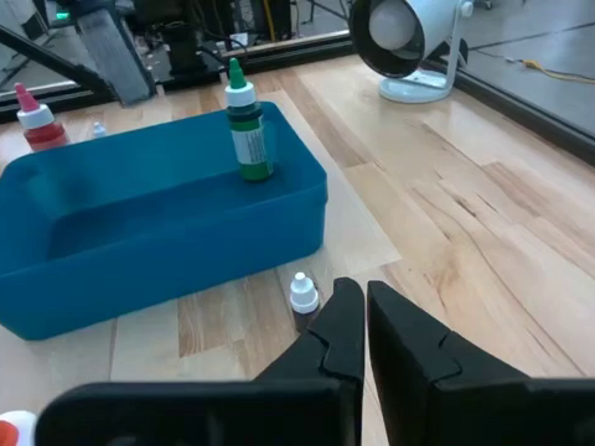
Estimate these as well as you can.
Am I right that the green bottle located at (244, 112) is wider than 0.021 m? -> Yes
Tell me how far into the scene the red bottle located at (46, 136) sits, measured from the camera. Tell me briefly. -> Estimated at 0.393 m.
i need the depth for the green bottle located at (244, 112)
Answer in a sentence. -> I'd say 0.378 m.
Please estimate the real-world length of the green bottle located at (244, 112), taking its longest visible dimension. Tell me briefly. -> Around 0.120 m long.
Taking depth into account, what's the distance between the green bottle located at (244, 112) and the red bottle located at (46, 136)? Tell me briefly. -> Just about 0.201 m.
